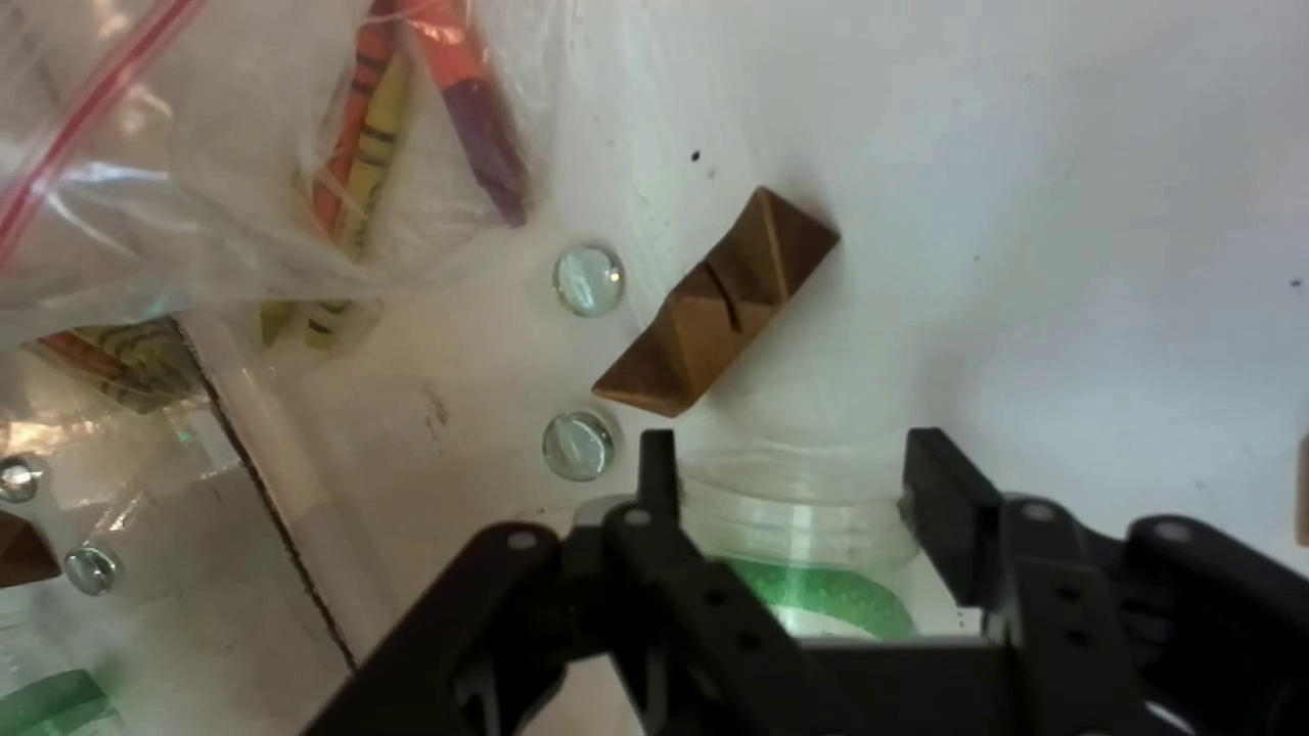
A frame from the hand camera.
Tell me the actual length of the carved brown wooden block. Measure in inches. 2.3 inches
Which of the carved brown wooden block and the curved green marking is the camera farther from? The curved green marking
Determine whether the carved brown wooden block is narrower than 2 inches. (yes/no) Yes
